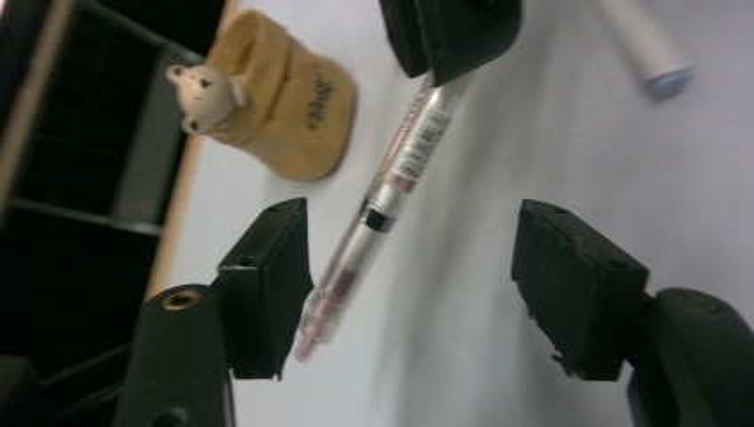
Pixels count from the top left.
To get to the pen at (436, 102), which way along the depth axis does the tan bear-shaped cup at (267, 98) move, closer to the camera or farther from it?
closer
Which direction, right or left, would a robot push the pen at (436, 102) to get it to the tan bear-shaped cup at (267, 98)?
left
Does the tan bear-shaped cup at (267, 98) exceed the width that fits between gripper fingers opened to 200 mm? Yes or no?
no
